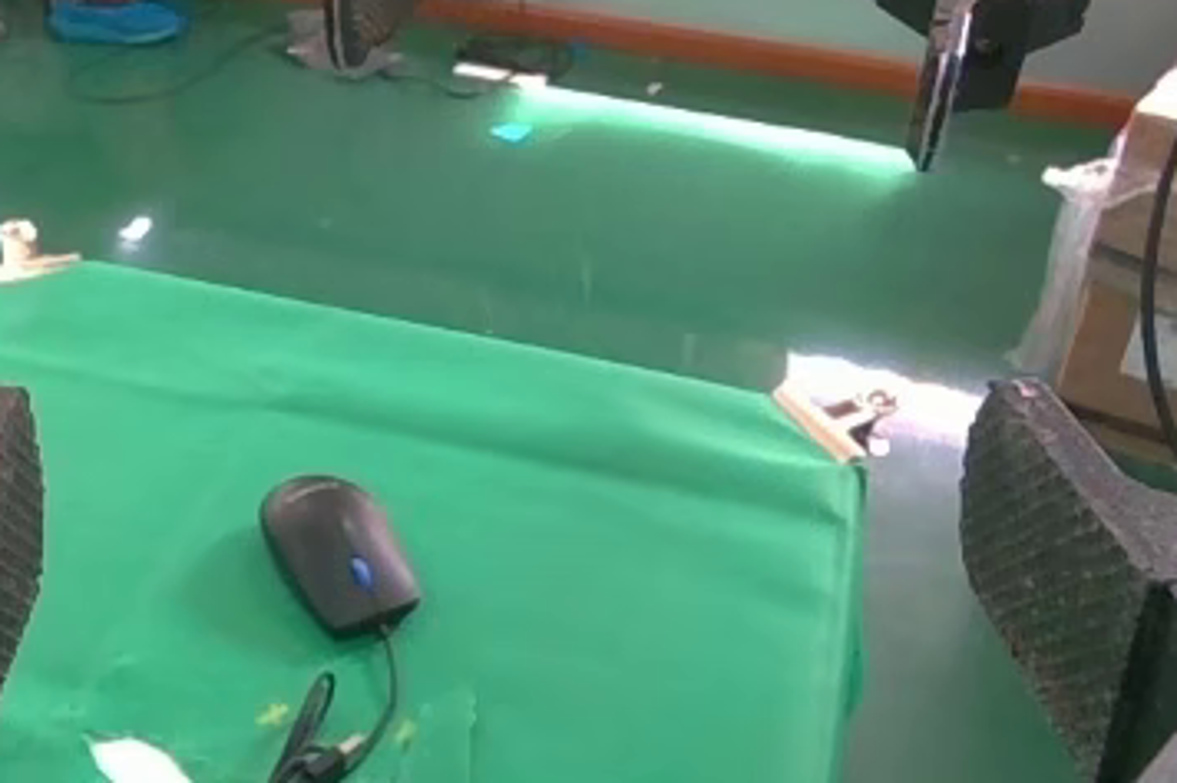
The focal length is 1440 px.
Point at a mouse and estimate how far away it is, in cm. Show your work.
Pixel: (322, 517)
Edges: (289, 578), (392, 527)
Apparent span = sqrt((392 - 289)^2 + (578 - 527)^2) = 115 px
True span ≈ 5.9 cm
Distance = focal length * true span / apparent span = 1440 * 5.9 / 115 = 73.9 cm
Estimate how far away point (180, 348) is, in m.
0.922
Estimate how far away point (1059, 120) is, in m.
3.108
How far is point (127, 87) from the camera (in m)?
3.200
